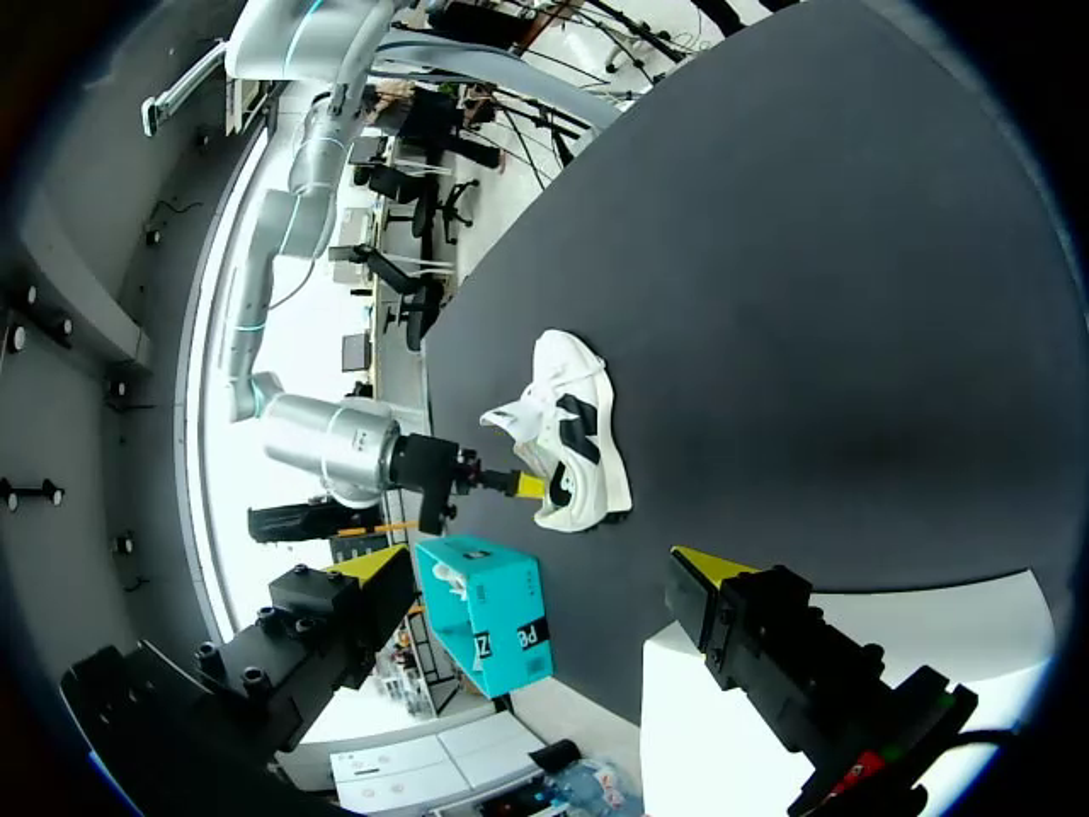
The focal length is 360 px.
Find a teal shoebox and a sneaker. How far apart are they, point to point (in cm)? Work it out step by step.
Teal shoebox: pixel (494, 630), depth ≈ 58.8 cm
Sneaker: pixel (557, 424), depth ≈ 44.9 cm
Offset in the image plane ≈ 40.6 cm
Depth offset = 58.8 - 44.9 = 13.9 cm
Distance = √(offset in the image plane² + depth offset²) = √(40.6² + 13.9²) = 42.9 cm
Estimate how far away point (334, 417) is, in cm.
38.5
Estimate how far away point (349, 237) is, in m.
3.264
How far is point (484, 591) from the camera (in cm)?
59.6
